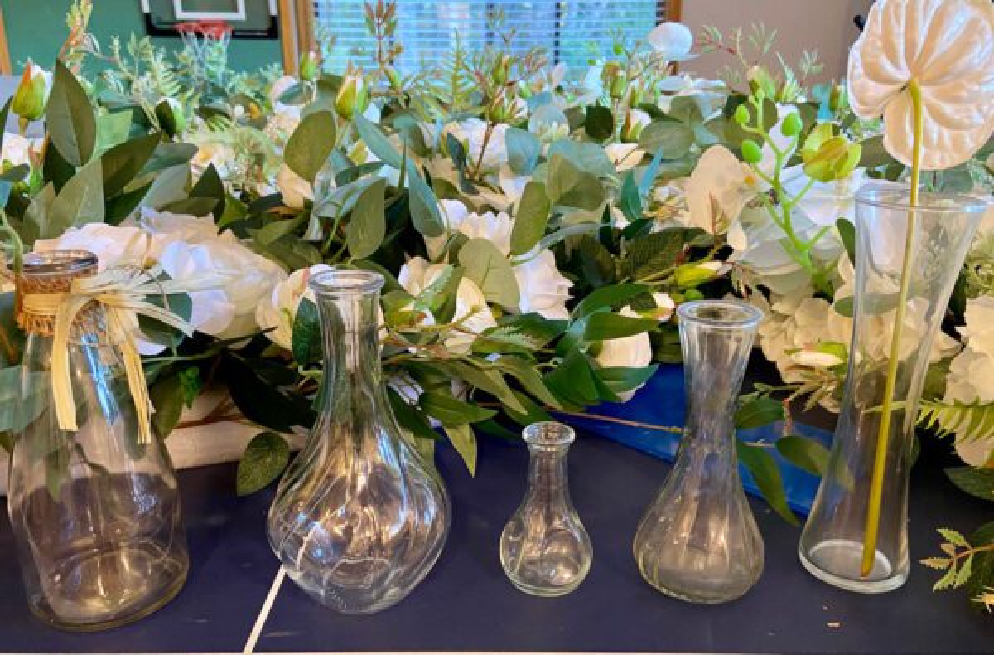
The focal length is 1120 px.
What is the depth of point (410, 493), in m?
0.69
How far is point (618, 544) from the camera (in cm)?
73.4
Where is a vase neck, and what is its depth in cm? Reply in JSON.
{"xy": [350, 342], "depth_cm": 65.0}
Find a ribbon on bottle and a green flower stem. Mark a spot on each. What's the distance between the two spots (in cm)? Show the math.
Ribbon on bottle: pixel (118, 329), depth ≈ 64.0 cm
Green flower stem: pixel (895, 344), depth ≈ 65.4 cm
Offset across the image ≈ 44.8 cm
Depth offset = 65.4 − 64.0 = 1.4 cm
Distance = √(offset across the image² + depth offset²) = √(44.8² + 1.4²) = 44.8 cm
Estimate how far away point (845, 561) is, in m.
0.69
